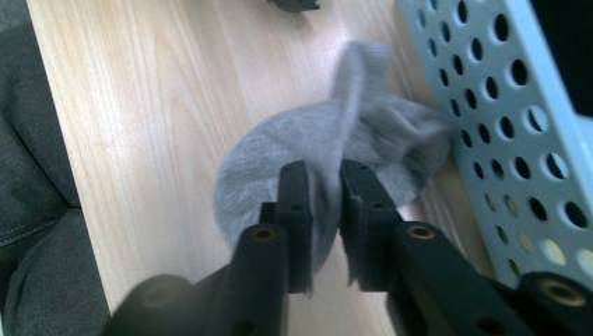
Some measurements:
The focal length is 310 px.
The depth of the spot at x=288, y=46 is 0.169 meters.
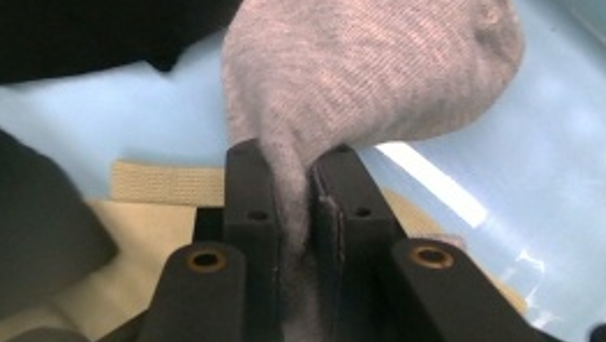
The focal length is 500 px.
The depth of the spot at x=262, y=121 is 0.106 meters.
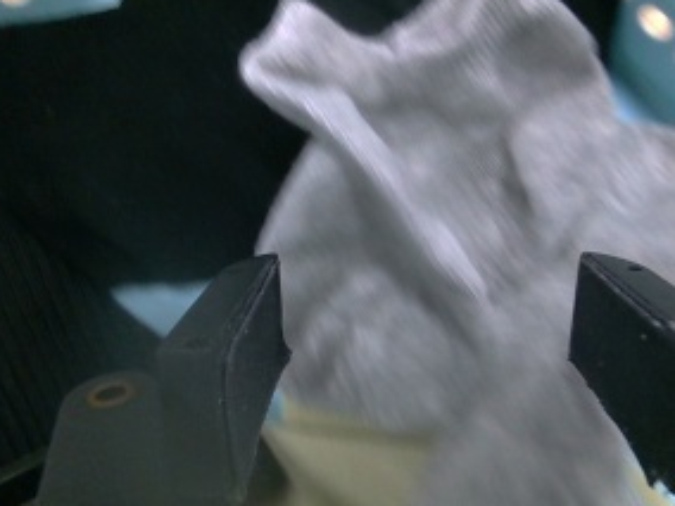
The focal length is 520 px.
The depth of the grey sock located at x=497, y=248 is 0.122 meters.
